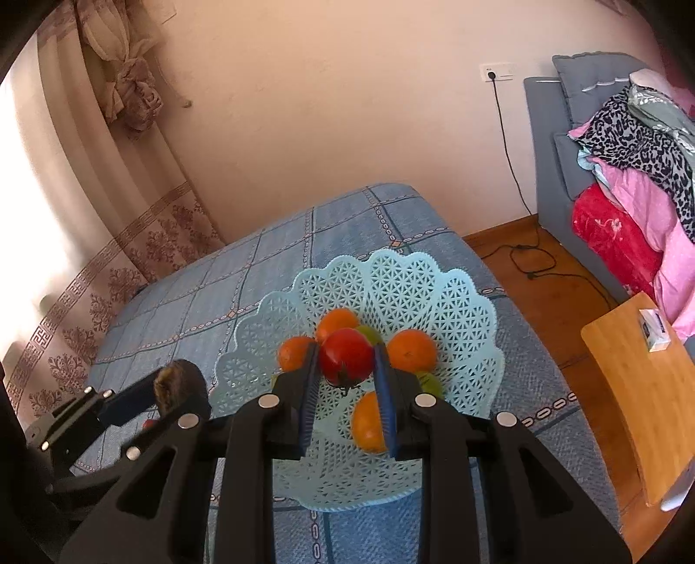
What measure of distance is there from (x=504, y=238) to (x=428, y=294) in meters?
1.394

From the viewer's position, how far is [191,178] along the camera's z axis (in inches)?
41.02

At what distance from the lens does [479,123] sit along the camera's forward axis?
0.956m

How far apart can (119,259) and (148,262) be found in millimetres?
147

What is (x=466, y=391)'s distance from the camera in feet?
0.473

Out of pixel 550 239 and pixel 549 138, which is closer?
pixel 549 138

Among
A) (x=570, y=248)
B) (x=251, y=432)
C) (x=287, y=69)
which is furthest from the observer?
(x=570, y=248)

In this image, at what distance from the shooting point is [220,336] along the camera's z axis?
13.22 inches

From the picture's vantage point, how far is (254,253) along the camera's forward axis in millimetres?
495

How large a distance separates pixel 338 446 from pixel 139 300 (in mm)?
688

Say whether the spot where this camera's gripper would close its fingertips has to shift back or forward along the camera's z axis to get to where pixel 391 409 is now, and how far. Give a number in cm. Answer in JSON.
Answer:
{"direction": "back", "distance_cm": 5.3}

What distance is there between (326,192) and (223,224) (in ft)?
1.746

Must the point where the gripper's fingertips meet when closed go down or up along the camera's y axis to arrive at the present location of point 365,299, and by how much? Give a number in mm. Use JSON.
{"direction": "up", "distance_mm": 23}

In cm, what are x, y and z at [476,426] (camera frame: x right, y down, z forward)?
(4.3, 4.6, 7.0)

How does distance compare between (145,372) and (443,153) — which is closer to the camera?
(145,372)

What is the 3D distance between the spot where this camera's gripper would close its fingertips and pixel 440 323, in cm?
10.4

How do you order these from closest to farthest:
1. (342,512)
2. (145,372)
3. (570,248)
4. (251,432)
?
(251,432), (342,512), (145,372), (570,248)

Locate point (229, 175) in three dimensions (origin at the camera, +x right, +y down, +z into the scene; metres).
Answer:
(-0.522, -0.494, 1.063)

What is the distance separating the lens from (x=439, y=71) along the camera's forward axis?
81.7 cm

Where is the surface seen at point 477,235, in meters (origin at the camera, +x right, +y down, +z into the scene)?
(0.724, -0.267, 1.316)

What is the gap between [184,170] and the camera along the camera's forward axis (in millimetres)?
1012

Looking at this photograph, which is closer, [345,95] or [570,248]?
[345,95]

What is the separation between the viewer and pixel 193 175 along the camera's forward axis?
1.038 meters

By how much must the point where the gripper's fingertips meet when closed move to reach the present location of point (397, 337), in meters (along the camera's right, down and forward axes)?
(0.037, 0.002, 0.060)

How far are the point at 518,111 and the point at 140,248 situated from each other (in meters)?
1.728

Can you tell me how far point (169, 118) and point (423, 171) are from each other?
3.987 ft

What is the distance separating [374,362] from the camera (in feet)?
0.366
